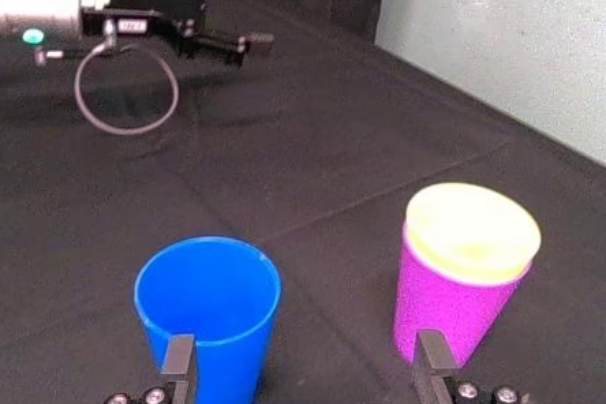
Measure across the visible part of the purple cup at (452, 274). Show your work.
True size ≈ 5.8 cm
Edges: (398, 268), (520, 282)
Size in pixels = sqrt((520 - 398)^2 + (282 - 268)^2) = 123 px
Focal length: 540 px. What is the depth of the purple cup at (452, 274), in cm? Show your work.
Depth = focal length * true size / size in pixels = 540 * 5.8 / 123 = 25.5 cm
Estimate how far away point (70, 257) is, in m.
0.362
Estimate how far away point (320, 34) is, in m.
0.735
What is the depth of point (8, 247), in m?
0.366
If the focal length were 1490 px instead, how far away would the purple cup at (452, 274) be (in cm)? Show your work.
Depth = focal length * true size / size in pixels = 1490 * 5.8 / 123 = 70.3 cm
